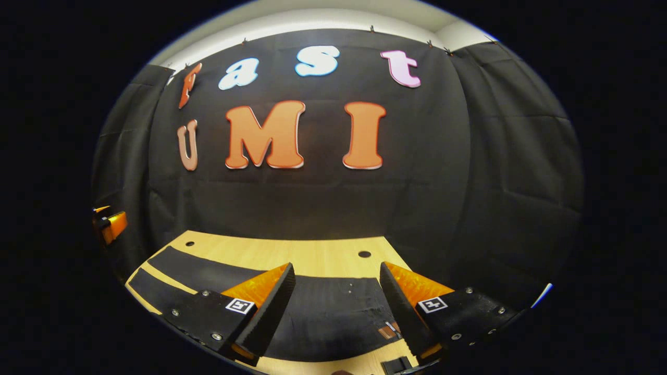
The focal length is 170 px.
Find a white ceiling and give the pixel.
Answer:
(278, 7)

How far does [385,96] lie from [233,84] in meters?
0.684

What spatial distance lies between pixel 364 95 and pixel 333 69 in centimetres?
18.9

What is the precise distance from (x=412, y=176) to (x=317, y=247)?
56.3 centimetres

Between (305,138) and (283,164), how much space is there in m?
0.149

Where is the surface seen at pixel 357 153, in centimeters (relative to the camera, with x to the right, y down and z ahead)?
(9.2, -17.3, 64.2)

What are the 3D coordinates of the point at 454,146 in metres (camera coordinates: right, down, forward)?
(0.570, -0.243, 0.615)

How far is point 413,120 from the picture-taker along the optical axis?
605mm

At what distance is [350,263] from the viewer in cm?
58.6

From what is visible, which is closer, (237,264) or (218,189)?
(237,264)

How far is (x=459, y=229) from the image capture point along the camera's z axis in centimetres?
65.5

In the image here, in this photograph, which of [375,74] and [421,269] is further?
[421,269]

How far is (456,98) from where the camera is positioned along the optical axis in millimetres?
529

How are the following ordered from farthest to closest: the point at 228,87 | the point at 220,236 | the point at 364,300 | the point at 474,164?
the point at 220,236
the point at 474,164
the point at 228,87
the point at 364,300

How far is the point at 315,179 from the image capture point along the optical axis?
674 mm

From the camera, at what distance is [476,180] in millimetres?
565

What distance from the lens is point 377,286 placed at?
1.390 feet

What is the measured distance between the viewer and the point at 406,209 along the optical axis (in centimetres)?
74.7
